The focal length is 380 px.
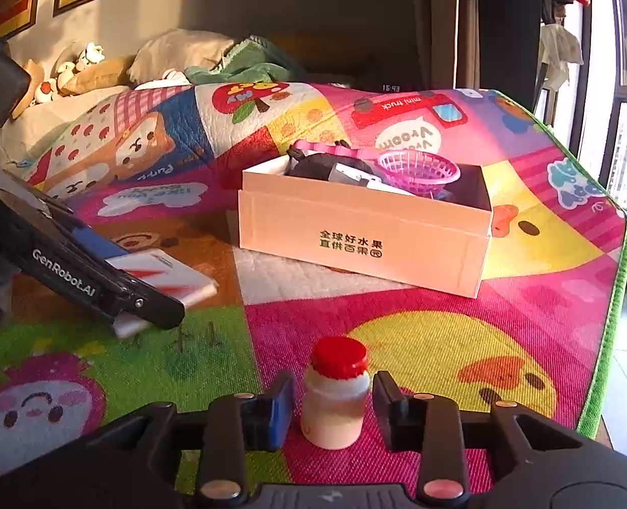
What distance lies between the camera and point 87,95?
1.258 meters

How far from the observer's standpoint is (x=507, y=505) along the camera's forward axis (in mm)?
44

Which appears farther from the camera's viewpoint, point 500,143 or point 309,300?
point 500,143

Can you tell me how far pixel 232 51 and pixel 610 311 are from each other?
1167mm

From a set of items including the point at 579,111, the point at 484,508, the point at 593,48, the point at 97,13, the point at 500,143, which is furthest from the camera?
the point at 579,111

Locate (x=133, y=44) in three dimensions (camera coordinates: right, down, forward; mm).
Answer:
(-795, -940, 1341)

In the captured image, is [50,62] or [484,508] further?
[50,62]

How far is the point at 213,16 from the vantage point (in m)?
1.249

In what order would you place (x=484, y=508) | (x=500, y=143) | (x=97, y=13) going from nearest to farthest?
1. (x=484, y=508)
2. (x=500, y=143)
3. (x=97, y=13)

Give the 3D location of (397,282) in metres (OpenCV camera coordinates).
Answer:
(0.064, 0.021, 0.283)

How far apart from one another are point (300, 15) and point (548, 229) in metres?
1.204

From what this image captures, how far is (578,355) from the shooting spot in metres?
0.200

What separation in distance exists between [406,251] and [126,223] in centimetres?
30.0

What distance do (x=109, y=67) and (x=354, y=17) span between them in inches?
37.36

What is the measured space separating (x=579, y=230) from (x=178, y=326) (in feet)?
1.440

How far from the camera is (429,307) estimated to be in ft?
0.828

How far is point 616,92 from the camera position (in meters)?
2.124

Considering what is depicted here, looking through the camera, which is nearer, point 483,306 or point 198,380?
point 198,380

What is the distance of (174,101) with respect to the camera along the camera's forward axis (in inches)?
25.04

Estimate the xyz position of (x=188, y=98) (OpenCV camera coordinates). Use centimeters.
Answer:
(-23.0, -29.0, 62.6)

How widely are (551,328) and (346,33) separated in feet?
4.014

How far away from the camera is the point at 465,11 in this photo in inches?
25.69

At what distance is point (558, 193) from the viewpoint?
42.8 cm
